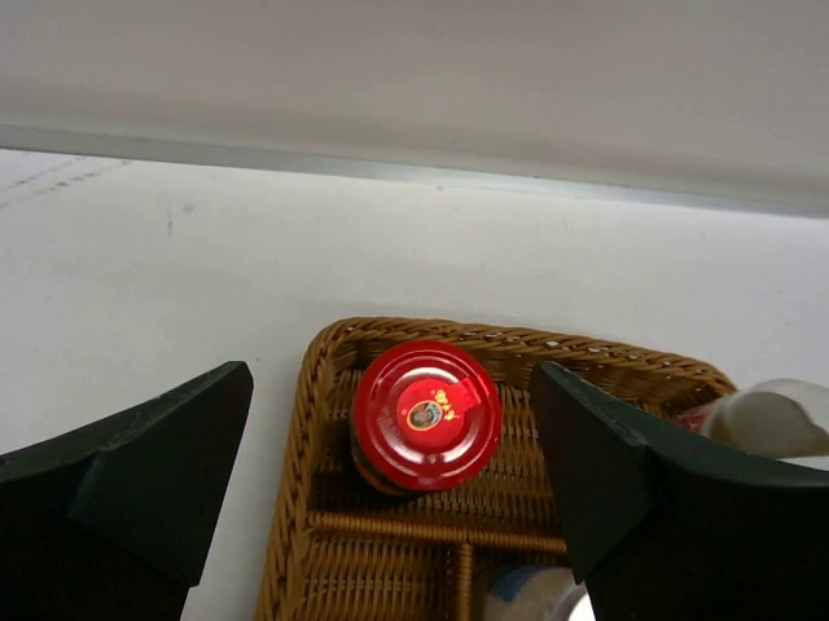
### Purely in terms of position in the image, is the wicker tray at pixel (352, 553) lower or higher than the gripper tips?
Lower.

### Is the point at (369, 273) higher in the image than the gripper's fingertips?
Yes.

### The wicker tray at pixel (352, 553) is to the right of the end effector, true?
No.

